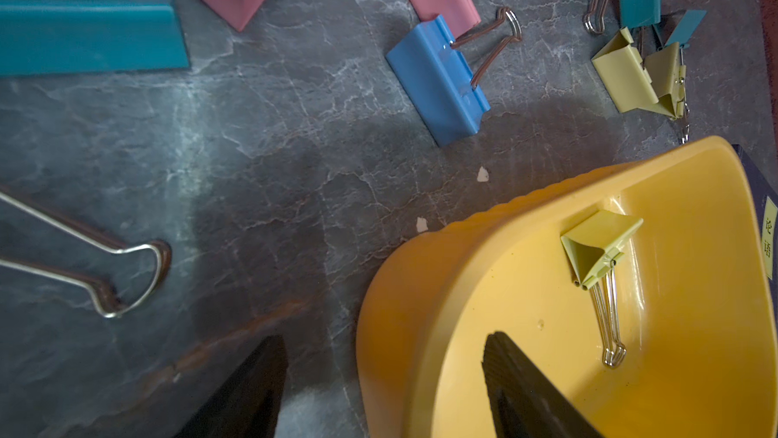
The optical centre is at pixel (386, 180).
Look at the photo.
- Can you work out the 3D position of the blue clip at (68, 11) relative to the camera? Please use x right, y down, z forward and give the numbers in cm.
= (-8.0, -4.0, 7.3)
